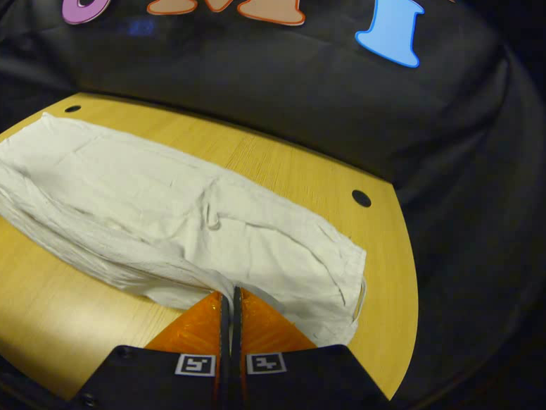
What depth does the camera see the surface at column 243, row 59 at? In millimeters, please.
414
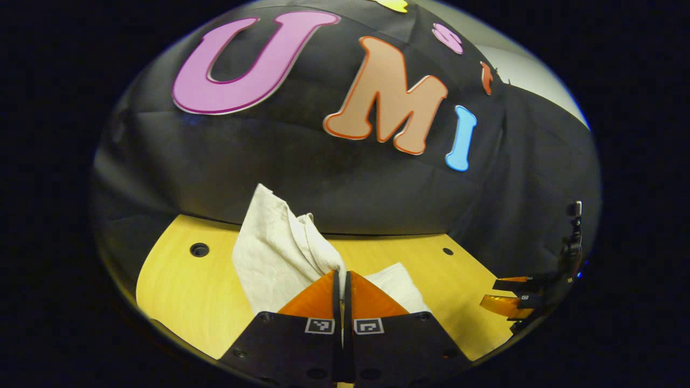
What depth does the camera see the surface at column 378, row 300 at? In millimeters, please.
86
